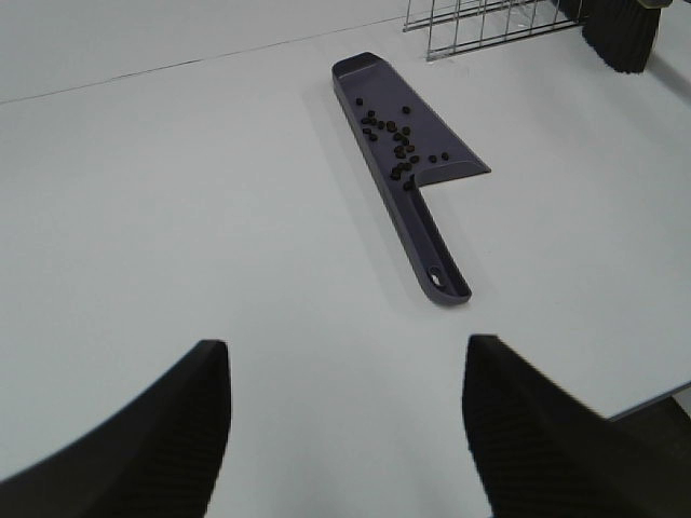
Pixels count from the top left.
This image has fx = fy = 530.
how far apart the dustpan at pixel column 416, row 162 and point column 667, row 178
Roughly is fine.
23 cm
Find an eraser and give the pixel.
The camera can't see the eraser from here.
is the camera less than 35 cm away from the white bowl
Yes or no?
I don't see any white bowl in this image.
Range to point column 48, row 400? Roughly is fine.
38 cm
